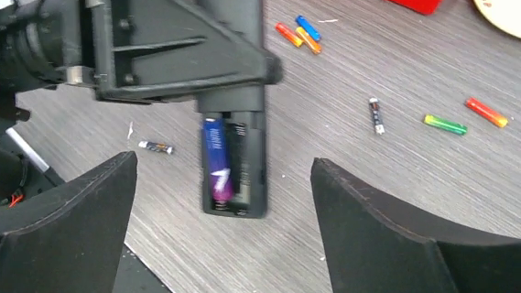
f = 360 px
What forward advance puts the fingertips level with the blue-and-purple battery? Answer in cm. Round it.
2 cm.
